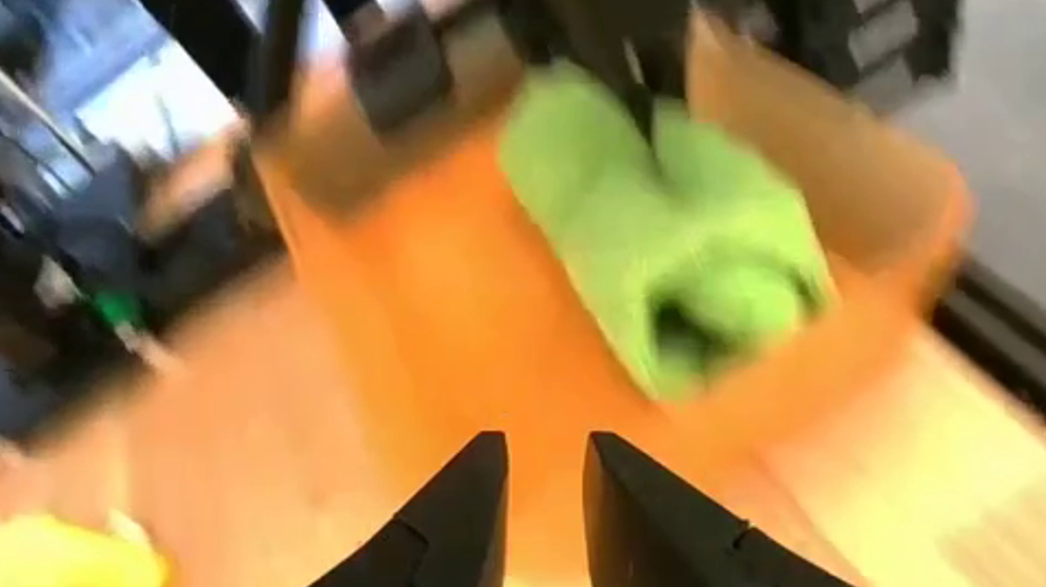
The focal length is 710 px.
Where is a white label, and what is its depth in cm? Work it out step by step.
Position in the image: (895, 27)
Edges: (853, 55), (915, 13)
Apparent size = √((915 - 853)² + (55 - 13)²) = 75 px
Actual size ≈ 4.3 cm
Depth = focal length × actual size / apparent size = 710 × 4.3 / 75 = 40.7 cm
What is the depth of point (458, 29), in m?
0.244
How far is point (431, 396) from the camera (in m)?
0.318
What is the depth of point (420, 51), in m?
0.233
